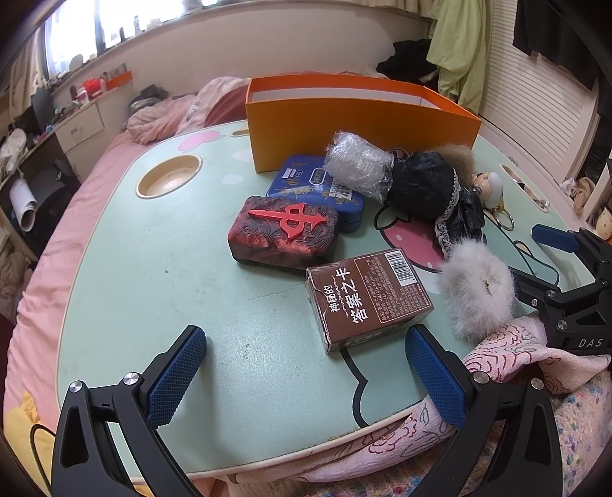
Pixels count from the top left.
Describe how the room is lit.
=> Daylight comes in through a bright, overexposed window at the upper left.
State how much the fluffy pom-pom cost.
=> Can't tell from the photo.
Which of the two, the spot at pixel (290, 77) or the table at (160, 267), is further from the camera?
=> spot at pixel (290, 77)
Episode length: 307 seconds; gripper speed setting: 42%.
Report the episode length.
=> The episode length is 307 seconds.
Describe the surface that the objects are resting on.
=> They are on a pale green tabletop with cartoon-like printed designs.
From where the camera is, is the spot at pixel (225, 121) the more distant one compared to the blue tin at (313, 191)?
=> yes
